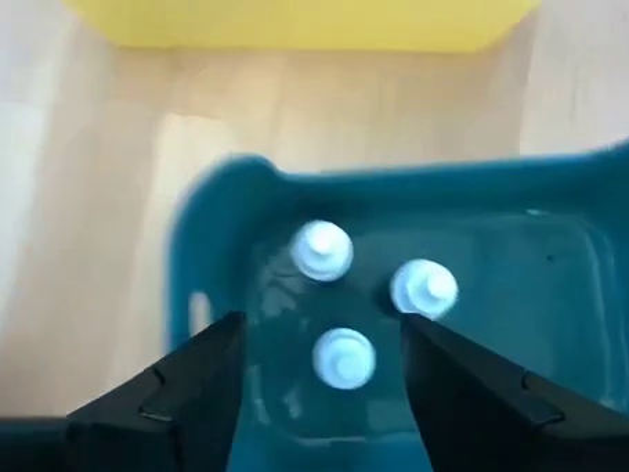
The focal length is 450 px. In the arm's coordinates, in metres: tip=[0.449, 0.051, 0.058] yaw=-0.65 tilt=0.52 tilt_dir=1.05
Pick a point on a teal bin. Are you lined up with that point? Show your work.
Teal bin: at (573, 237)
Spot straight below the gripper: (320, 331)
Error right in the image ≈ 0.093 m
Error up in the image ≈ 0.033 m
Image right, in the arm's axes = (cos(yaw), sin(yaw)) = (cos(-0.65), sin(-0.65)) = (0.796, -0.605)
Image up, in the arm's axes = (-sin(yaw), cos(yaw)) = (0.605, 0.796)
Move = error right × image right + error up × image up = 0.093 × (0.796, -0.605) + 0.033 × (0.605, 0.796) = (0.094, -0.030) m
New position = tip + move = (0.449, 0.051) + (0.094, -0.030) = (0.543, 0.021) m
Length of the move = √(0.094² + (-0.030)²) = 0.099 m
Lined up (within 0.02 m)? 0.099 ≥ 0.02, so no
